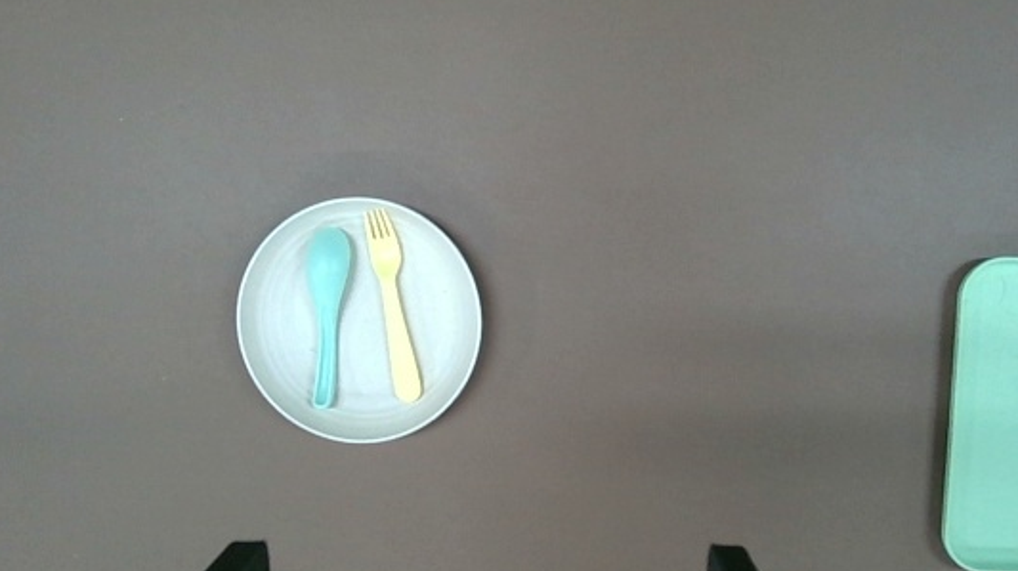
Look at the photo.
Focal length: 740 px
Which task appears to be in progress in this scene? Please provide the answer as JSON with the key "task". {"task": "arranging or clearing tableware"}
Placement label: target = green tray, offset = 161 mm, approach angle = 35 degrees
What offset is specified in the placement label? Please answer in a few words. 161 mm
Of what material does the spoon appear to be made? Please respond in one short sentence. The spoon appears to be made of plastic.
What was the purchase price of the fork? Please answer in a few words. Cannot be determined from the photo.
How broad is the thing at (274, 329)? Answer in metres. 0.202
